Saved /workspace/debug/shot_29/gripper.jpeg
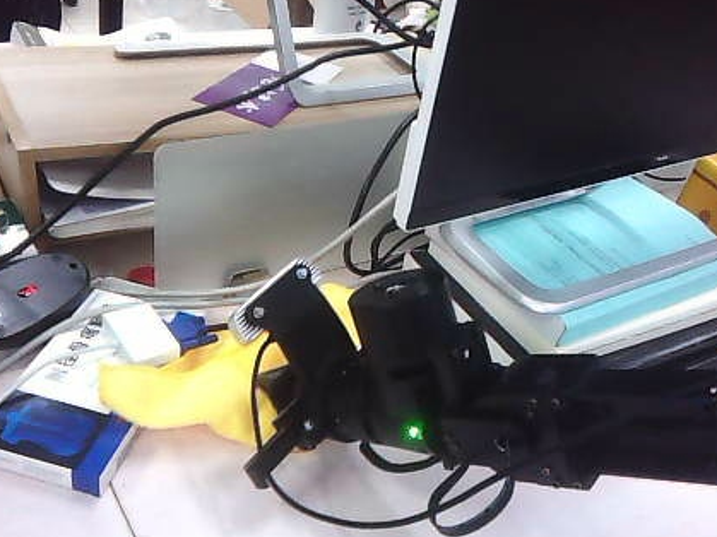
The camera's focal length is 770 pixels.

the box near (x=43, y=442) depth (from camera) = 531 mm
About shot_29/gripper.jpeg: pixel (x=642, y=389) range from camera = 411 mm
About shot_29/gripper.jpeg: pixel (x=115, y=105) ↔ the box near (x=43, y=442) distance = 323 mm
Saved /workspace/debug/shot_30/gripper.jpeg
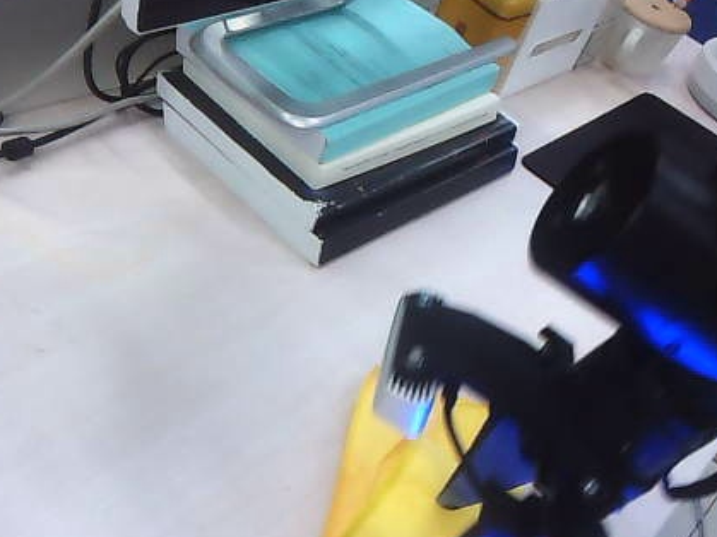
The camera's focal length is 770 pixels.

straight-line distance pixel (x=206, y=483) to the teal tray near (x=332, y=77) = 360 mm
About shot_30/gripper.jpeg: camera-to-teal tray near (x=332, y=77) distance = 669 mm
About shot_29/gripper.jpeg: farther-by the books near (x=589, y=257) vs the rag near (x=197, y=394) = 124 mm
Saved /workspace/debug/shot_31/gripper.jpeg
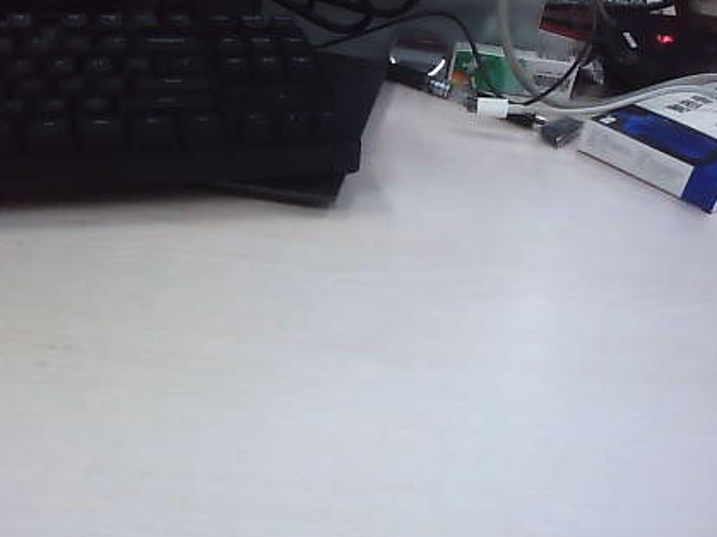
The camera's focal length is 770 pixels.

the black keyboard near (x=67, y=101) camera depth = 387 mm
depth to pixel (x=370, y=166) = 470 mm
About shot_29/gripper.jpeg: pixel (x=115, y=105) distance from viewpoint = 711 mm
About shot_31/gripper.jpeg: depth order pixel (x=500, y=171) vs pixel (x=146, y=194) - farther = Pixel (x=500, y=171)
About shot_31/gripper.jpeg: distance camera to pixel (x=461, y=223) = 426 mm
